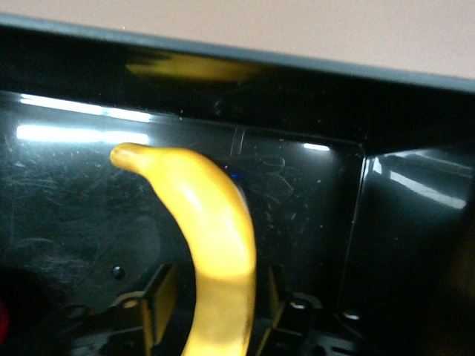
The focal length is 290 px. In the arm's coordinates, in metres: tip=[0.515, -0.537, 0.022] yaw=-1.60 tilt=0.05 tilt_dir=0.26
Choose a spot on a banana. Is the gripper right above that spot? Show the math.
Banana: at (211, 238)
Spot straight below the gripper: (221, 289)
Offset right in the image ≈ -0.003 m
Offset up in the image ≈ 0.035 m
Image right, in the arm's axes = (cos(yaw), sin(yaw)) = (cos(-1.60), sin(-1.60)) = (-0.029, -1.000)
Image up, in the arm's axes = (-sin(yaw), cos(yaw)) = (1.000, -0.029)
Move = offset right × image right + offset up × image up = -0.003 × (-0.029, -1.000) + 0.035 × (1.000, -0.029) = (0.035, 0.002) m
New position = tip + move = (0.515, -0.537) + (0.035, 0.002) = (0.550, -0.535) m
Length of the move = √(0.035² + 0.002²) = 0.035 m
Lined up (within 0.02 m)? 0.035 ≥ 0.02, so no
